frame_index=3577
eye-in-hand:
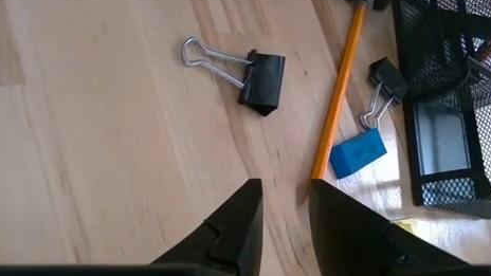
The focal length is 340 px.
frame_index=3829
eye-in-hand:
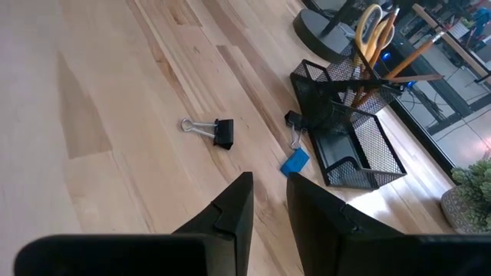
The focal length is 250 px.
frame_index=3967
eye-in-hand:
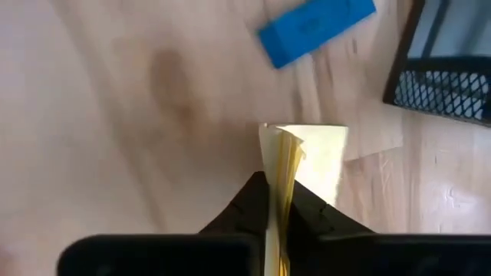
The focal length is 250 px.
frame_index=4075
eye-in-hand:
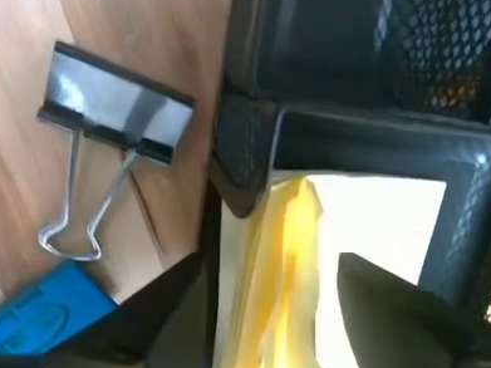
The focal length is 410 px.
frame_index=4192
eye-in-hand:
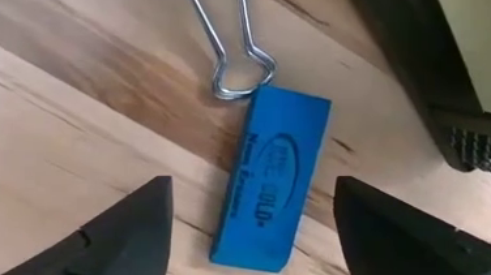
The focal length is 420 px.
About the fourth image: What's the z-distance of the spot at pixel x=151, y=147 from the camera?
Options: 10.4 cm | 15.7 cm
10.4 cm
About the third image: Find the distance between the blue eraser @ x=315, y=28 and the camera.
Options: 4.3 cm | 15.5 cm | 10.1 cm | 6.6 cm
10.1 cm
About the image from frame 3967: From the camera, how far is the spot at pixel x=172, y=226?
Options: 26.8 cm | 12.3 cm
12.3 cm
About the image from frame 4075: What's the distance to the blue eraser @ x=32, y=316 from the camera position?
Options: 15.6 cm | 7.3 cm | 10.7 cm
10.7 cm
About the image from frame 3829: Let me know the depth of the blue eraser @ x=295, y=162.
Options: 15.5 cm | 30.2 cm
30.2 cm
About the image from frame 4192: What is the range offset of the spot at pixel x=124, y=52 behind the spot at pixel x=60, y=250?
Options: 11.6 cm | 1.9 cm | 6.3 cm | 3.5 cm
3.5 cm
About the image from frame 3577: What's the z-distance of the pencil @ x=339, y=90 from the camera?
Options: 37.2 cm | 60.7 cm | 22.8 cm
22.8 cm
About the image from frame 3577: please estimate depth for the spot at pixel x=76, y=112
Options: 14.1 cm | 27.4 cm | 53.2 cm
14.1 cm
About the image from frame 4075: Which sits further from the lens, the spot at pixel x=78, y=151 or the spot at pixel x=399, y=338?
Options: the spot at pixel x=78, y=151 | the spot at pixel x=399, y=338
the spot at pixel x=78, y=151
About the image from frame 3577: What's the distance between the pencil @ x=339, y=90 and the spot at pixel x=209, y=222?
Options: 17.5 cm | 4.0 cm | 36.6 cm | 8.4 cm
17.5 cm
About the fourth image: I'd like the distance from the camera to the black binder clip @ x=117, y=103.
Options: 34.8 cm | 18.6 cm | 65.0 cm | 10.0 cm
10.0 cm
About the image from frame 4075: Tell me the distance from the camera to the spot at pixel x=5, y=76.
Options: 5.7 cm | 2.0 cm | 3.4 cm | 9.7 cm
9.7 cm
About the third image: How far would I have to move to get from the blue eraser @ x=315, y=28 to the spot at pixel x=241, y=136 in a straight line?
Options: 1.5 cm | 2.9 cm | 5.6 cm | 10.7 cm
5.6 cm
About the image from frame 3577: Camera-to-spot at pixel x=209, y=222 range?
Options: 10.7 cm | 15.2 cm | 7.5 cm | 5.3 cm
7.5 cm
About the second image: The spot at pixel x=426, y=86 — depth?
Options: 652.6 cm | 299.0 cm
299.0 cm
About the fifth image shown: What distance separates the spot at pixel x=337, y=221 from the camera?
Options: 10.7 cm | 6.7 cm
10.7 cm
